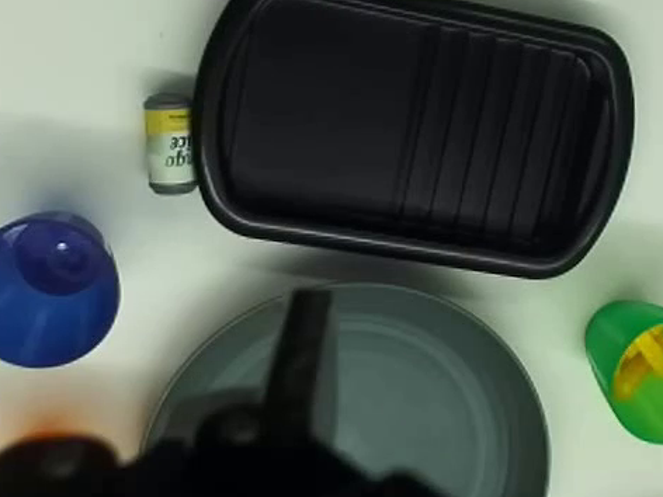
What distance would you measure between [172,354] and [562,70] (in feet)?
0.97

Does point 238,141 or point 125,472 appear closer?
point 125,472

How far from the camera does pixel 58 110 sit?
598 millimetres

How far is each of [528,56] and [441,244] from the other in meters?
0.13

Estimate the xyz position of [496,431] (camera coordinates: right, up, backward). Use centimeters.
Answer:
(10.7, -11.8, -66.4)

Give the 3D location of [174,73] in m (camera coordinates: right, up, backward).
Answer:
(-0.090, 0.102, -0.599)

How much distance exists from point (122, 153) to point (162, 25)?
7.8 centimetres

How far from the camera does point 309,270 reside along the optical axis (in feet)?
2.09

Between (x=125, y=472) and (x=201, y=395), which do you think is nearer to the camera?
(x=125, y=472)

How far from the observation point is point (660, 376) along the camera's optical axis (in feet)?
1.96

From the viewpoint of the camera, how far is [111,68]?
1.950 ft

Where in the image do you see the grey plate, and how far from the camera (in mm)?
[427,400], 657 mm

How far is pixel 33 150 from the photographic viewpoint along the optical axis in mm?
603

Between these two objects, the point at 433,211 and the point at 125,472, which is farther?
the point at 433,211

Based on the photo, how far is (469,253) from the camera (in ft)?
2.00

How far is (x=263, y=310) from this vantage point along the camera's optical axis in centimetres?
61.5

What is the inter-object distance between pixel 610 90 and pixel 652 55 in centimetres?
4.7

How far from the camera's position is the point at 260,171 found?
616mm
